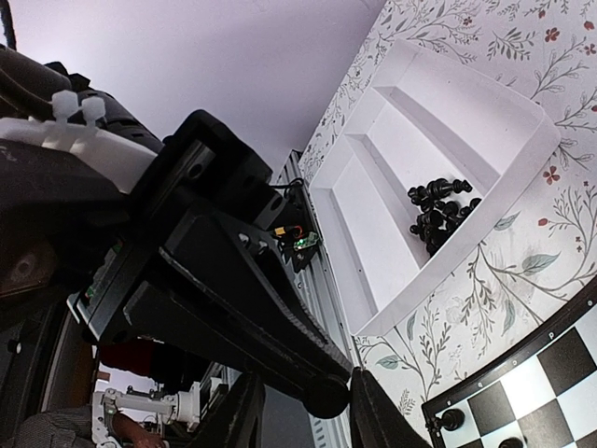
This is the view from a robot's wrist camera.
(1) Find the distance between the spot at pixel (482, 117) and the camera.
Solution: 10.0 inches
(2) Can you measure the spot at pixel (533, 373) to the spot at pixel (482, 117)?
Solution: 8.7 inches
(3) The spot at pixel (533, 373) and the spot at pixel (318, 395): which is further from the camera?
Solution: The spot at pixel (533, 373)
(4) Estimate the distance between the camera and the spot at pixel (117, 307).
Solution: 3.9 inches
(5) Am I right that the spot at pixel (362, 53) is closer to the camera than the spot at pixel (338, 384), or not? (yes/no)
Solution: No
